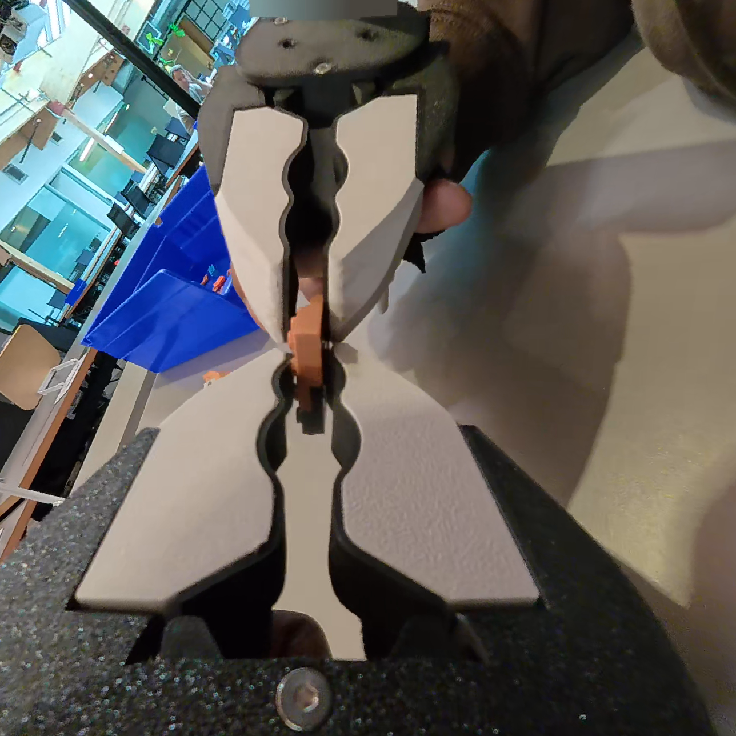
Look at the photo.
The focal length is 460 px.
The depth of the spot at pixel (279,140) is 15.6 centimeters.
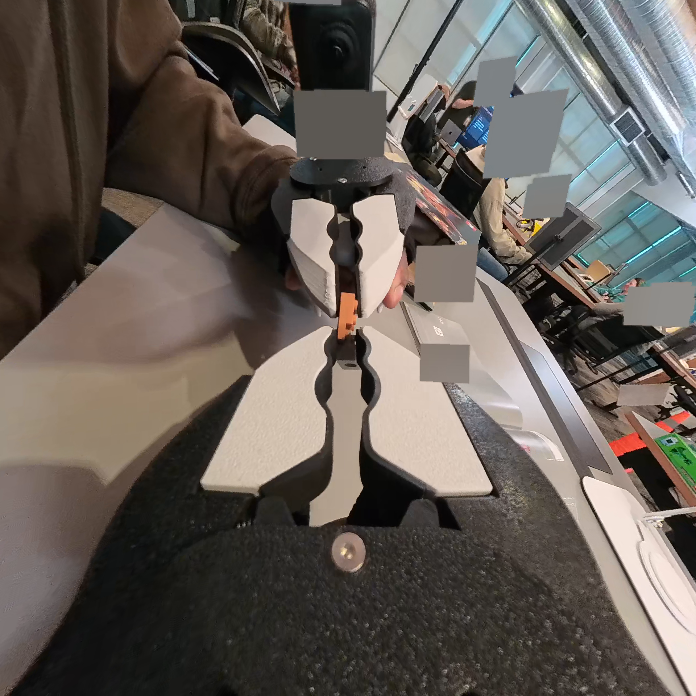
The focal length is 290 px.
The depth of the spot at pixel (135,43) is 22.0 centimeters.
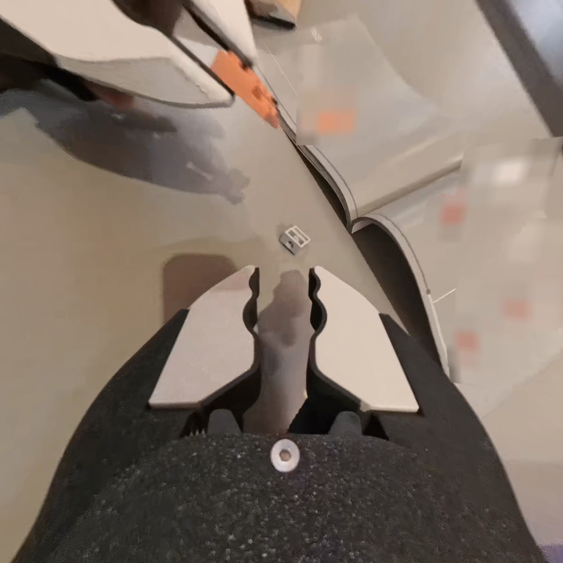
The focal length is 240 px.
The depth of the small grey lego brick near (294,239) is 17.4 centimeters.
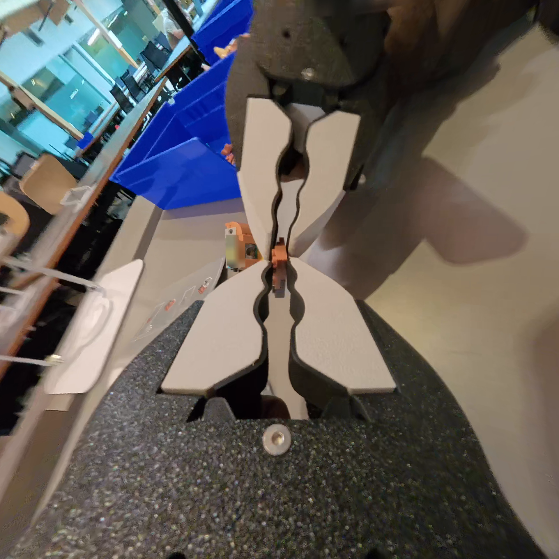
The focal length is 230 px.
The depth of the spot at pixel (304,275) is 11.0 centimeters.
